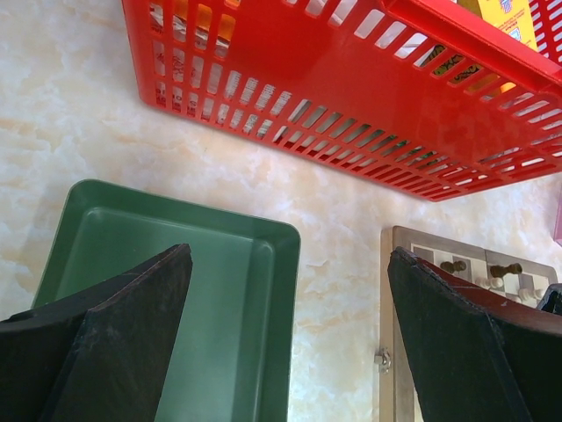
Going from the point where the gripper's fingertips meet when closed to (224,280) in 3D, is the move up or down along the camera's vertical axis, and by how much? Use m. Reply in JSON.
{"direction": "down", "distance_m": 0.046}

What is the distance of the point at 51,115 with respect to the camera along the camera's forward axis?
1.003 feet

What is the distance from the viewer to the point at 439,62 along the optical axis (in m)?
0.219

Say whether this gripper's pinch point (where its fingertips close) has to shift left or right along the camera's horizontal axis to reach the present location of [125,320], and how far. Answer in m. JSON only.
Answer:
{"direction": "left", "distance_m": 0.044}

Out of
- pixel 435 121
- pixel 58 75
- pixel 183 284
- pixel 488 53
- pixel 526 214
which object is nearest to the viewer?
pixel 183 284

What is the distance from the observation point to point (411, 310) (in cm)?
12.0

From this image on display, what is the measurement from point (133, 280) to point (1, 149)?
0.272 metres

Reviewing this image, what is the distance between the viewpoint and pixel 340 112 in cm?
29.2

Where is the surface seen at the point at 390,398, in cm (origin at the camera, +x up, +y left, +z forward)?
(-18.3, -10.3, 33.4)

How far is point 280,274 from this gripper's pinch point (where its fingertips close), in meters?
0.179

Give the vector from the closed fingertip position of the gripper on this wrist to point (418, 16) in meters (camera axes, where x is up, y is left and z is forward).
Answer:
(0.123, -0.070, 0.031)

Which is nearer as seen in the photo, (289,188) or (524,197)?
(289,188)

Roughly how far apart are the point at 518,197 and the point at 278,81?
47.3cm

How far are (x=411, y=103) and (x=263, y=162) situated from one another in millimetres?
168

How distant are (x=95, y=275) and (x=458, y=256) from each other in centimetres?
39.3

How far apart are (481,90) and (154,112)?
0.291 m

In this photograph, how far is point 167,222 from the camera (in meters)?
0.315

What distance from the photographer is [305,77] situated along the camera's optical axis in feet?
0.843

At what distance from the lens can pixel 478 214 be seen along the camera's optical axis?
1.611ft

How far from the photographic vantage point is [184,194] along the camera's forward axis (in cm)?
33.3

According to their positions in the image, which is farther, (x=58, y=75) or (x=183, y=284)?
(x=58, y=75)

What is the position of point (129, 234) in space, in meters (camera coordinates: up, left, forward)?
(-0.020, 0.137, 0.301)

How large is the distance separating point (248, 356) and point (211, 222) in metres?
0.126

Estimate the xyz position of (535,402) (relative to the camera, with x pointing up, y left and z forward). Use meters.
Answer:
(-0.035, -0.046, 0.063)

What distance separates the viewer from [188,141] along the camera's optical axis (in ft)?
1.147

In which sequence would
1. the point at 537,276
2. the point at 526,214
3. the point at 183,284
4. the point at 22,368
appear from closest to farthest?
the point at 22,368, the point at 183,284, the point at 537,276, the point at 526,214

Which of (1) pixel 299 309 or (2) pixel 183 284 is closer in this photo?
(2) pixel 183 284
